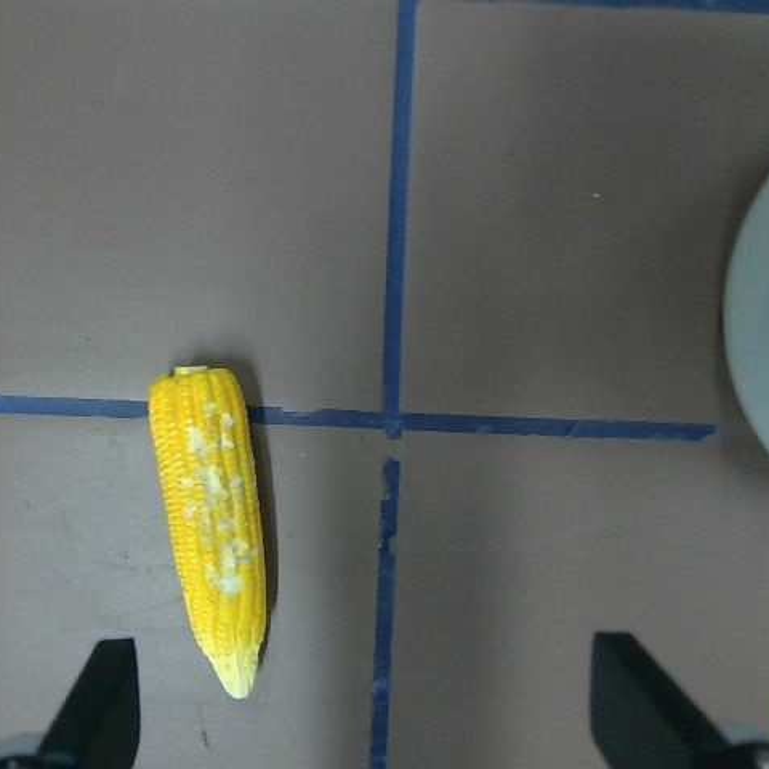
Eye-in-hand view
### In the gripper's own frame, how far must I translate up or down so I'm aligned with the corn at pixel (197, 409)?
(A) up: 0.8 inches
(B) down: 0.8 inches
A

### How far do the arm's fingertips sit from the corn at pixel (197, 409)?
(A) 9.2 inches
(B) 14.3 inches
A

